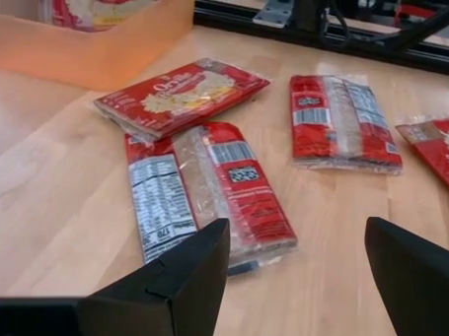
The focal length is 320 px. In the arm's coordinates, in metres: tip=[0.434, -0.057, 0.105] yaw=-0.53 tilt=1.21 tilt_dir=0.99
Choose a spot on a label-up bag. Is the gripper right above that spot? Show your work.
Label-up bag: pixel (209, 189)
Spot straight below the gripper: below the picture
Error right in the picture ≈ -0.047 m
Error up in the picture ≈ 0.118 m
Picture right, in the arm's axes = (cos(yaw), sin(yaw)) = (cos(-0.53), sin(-0.53)) = (0.863, -0.506)
Picture up, in the arm's axes = (-sin(yaw), cos(yaw)) = (0.506, 0.863)
Move = error right × picture right + error up × picture up = -0.047 × (0.863, -0.506) + 0.118 × (0.506, 0.863) = (0.019, 0.126) m
New position = tip + move = (0.434, -0.057) + (0.019, 0.126) = (0.453, 0.069) m
Distance to move = √(0.019² + 0.126²) = 0.127 m
Lined up (within 0.02 m)? 0.127 ≥ 0.02, so no
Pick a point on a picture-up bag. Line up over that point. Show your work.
Picture-up bag: pixel (181, 96)
Spot straight below the gripper: below the picture
Error right in the picture ≈ -0.096 m
Error up in the picture ≈ 0.241 m
Picture right, in the arm's axes = (cos(yaw), sin(yaw)) = (cos(-0.53), sin(-0.53)) = (0.863, -0.506)
Picture up, in the arm's axes = (-sin(yaw), cos(yaw)) = (0.506, 0.863)
Move = error right × picture right + error up × picture up = -0.096 × (0.863, -0.506) + 0.241 × (0.506, 0.863) = (0.039, 0.257) m
New position = tip + move = (0.434, -0.057) + (0.039, 0.257) = (0.473, 0.200) m
Distance to move = √(0.039² + 0.257²) = 0.260 m
Lined up to begin with (within 0.02 m)? 0.260 ≥ 0.02, so no
